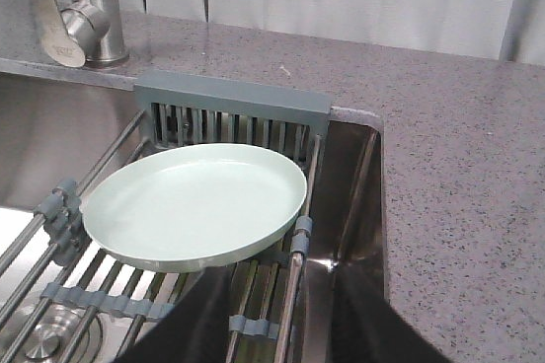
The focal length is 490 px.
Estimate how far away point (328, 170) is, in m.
0.507
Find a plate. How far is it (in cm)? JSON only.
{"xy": [192, 208], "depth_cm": 42.5}
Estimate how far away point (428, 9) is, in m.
0.584
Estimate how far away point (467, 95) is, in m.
0.518
